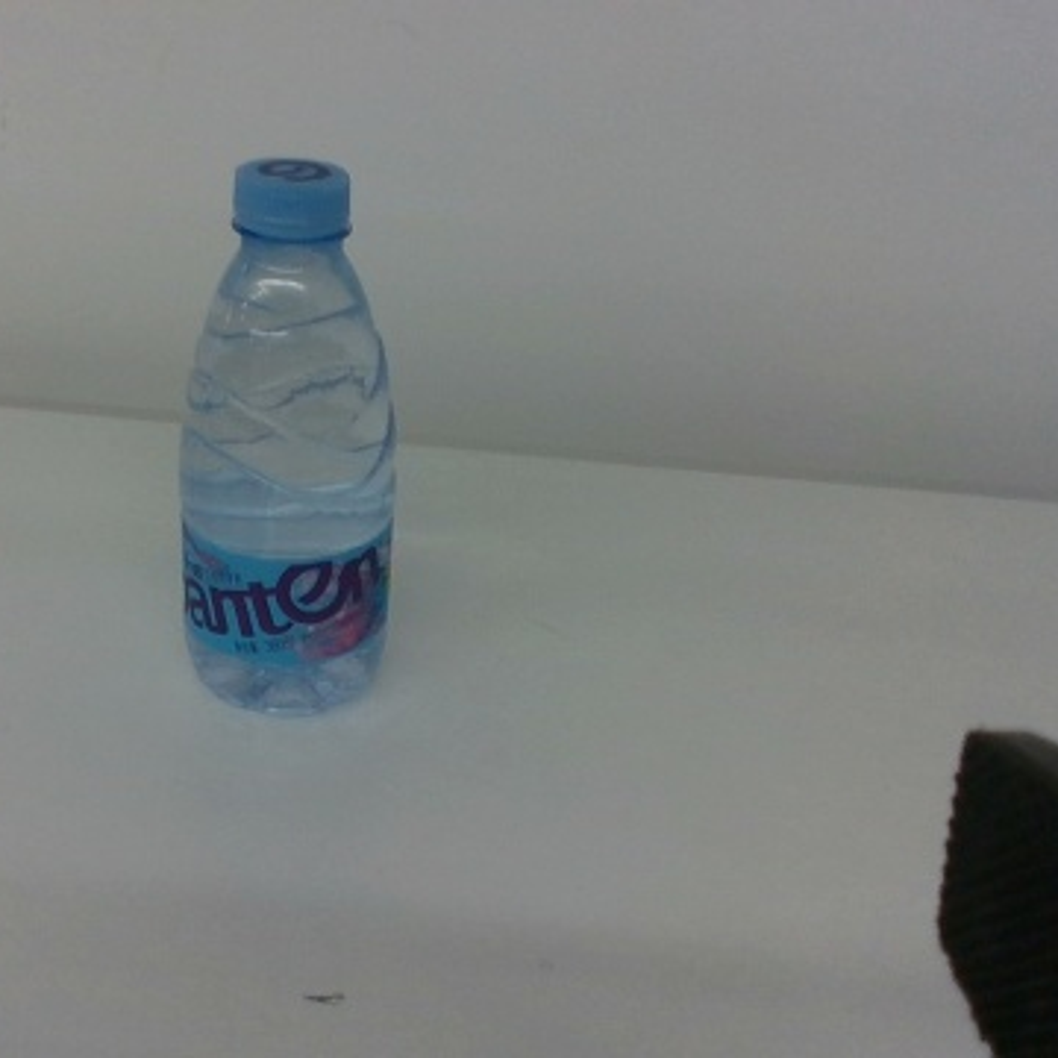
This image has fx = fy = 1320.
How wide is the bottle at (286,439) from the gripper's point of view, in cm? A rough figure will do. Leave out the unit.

6

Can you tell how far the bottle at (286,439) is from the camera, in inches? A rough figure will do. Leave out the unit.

14

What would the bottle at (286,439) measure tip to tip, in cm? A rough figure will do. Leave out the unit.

16

